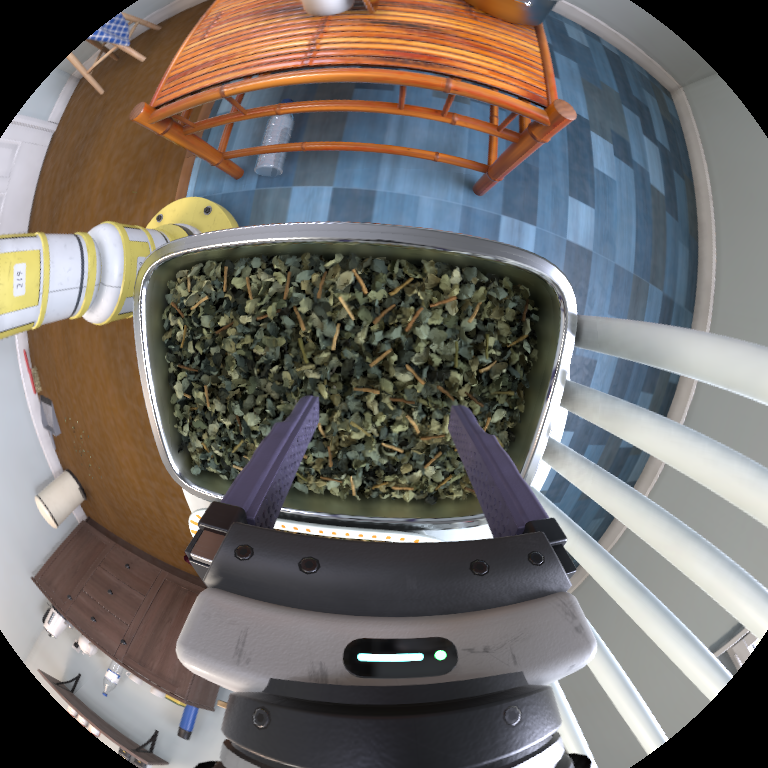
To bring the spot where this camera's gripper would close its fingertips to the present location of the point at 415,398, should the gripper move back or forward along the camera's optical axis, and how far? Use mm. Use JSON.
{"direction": "forward", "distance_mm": 27}

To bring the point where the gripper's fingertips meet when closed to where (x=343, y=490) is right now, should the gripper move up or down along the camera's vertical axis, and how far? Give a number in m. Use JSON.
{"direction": "down", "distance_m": 0.073}

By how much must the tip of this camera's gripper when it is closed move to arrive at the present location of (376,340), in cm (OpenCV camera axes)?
(-0.5, -4.6, 0.8)

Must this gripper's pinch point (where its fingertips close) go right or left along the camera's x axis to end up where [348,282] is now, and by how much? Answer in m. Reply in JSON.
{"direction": "left", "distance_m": 0.023}

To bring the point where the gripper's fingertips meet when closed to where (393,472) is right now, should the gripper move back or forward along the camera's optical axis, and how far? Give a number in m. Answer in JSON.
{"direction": "forward", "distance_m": 0.046}

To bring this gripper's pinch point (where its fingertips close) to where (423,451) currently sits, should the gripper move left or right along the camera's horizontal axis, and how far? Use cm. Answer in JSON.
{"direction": "right", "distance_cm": 3.0}

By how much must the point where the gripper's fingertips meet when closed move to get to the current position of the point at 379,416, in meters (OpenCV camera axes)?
(-0.004, 0.004, 0.021)

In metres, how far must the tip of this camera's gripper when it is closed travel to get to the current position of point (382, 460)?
0.05

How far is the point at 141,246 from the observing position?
330 millimetres

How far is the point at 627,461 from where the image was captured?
82.4cm

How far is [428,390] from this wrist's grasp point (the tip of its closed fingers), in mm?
40

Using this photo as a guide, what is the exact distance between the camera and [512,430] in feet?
0.69

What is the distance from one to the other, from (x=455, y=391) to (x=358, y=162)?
2.111ft

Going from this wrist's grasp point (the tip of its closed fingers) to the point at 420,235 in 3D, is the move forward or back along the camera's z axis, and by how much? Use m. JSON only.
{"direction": "back", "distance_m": 0.030}

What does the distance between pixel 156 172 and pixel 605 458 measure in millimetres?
1894

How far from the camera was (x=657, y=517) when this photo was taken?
0.329ft

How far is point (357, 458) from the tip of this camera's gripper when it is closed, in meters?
0.06

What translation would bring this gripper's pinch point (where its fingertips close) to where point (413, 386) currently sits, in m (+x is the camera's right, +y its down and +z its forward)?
(0.021, -0.016, 0.029)

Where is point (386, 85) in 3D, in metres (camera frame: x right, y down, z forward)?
(0.007, -0.804, 0.423)

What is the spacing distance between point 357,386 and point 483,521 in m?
0.16
